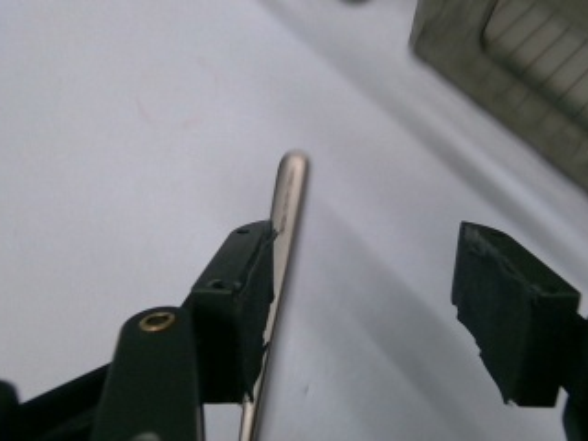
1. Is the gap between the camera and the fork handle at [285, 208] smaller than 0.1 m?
No.
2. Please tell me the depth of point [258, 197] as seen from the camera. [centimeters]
18
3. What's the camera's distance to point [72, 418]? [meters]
0.06
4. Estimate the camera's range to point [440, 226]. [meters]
0.16
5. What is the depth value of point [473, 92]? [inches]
7
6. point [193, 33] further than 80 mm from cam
Yes.
